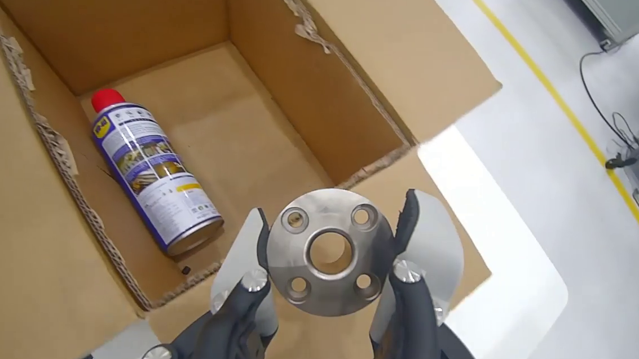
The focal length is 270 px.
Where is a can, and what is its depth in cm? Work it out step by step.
Pixel: (167, 196)
Endpoints: (122, 185), (174, 150)
Size in the image = √((174 - 122)² + (185 - 150)²) = 63 px
Physical size ≈ 5.9 cm
Depth = focal length × physical size / size in the image = 270 × 5.9 / 63 = 25.3 cm
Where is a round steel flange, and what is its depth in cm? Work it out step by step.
Pixel: (338, 287)
Endpoints: (305, 310), (353, 193)
Size in the image = √((353 - 305)² + (310 - 193)²) = 126 px
Physical size ≈ 5.2 cm
Depth = focal length × physical size / size in the image = 270 × 5.2 / 126 = 11.1 cm
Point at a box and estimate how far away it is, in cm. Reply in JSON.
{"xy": [290, 58], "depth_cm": 29.3}
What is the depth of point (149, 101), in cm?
33.3
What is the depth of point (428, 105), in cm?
23.4
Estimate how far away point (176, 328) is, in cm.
15.6
